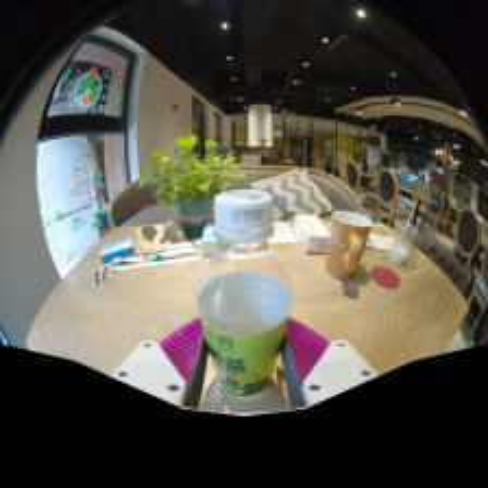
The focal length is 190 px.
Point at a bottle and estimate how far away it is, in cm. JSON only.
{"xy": [245, 293], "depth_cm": 8.7}
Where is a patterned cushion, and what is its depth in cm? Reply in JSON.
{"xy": [295, 194], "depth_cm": 128.2}
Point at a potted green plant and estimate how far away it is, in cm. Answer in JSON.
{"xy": [186, 179], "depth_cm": 48.4}
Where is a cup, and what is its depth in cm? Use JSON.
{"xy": [349, 232], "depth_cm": 31.6}
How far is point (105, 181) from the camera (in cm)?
127.2
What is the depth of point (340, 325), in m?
0.261
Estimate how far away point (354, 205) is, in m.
1.140
